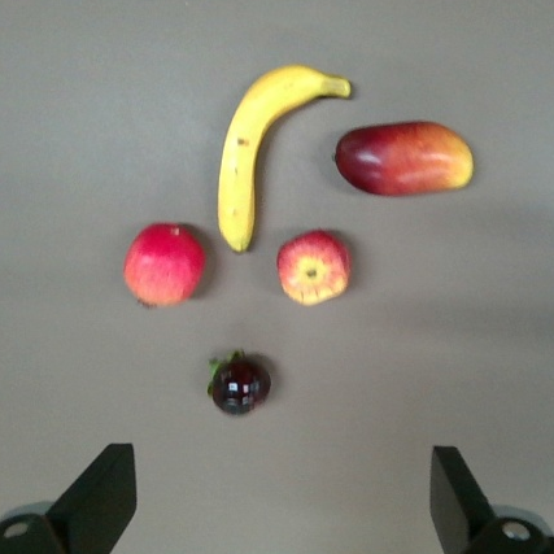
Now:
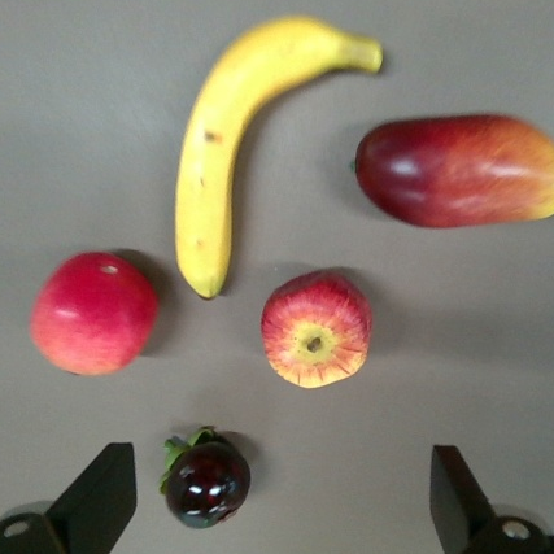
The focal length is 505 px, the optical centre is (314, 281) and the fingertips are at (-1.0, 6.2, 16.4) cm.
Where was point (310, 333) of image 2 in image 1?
[309, 265]
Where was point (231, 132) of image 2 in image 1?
[255, 138]
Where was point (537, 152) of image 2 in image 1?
[448, 143]
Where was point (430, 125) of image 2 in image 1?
[380, 129]
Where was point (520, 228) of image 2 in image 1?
[442, 196]
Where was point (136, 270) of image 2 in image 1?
[191, 234]
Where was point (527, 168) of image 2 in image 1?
[442, 153]
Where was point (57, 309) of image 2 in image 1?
[142, 257]
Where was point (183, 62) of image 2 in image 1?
[220, 96]
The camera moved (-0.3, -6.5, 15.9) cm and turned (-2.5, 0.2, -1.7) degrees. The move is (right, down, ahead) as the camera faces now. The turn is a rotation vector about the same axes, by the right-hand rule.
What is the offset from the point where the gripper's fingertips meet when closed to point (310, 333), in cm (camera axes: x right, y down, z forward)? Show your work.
Match in image 1: (309, 265)
Lens distortion: small
Without the rotation = (309, 265) rotated by (2.5, -0.2, 1.7) degrees = (308, 243)
Parallax in y = 243 - 333 = -90 px
Pixels from centre = 243 - 281 = -38 px
Depth = (focal length * move down - pixels from centre * move ahead) / parallax = (505 * (-6.5) - (-38) * 15.9) / (-90) = (-3282.5 - (-604.2)) / (-90) = -2678.3 / (-90) = 29.8 cm
Right of the camera = (x - centre x) * depth / focal length = (310 - 314) * 29.8 / 505 = -0.2 cm
Down from the camera = (y - centre y) * depth / focal length = (333 - 281) * 29.8 / 505 = 3.1 cm
From the fingertips = (right, down, depth) - fingertips = (-0.2, 3.1, 29.8) - (-1.0, 6.2, 16.4) = (0.8, -3.1, 13.4) cm
Between the fingers? no
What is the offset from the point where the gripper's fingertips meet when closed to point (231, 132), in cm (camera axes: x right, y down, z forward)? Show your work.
Match in image 1: (255, 138)
Lens distortion: small
Without the rotation = (255, 138) rotated by (2.5, -0.2, 1.7) degrees = (257, 112)
Parallax in x = 257 - 231 = 26 px
Pixels from centre = 257 - 314 = -57 px
Depth = (focal length * move right - pixels from centre * move ahead) / parallax = (505 * (-0.3) - (-57) * 15.9) / 26 = (-151.5 - (-906.3)) / 26 = 754.8 / 26 = 29.0 cm
Right of the camera = (x - centre x) * depth / focal length = (231 - 314) * 29.0 / 505 = -4.8 cm
Down from the camera = (y - centre y) * depth / focal length = (132 - 281) * 29.0 / 505 = -8.6 cm
From the fingertips = (right, down, depth) - fingertips = (-4.8, -8.6, 29.0) - (-1.0, 6.2, 16.4) = (-3.8, -14.8, 12.6) cm
Between the fingers? no
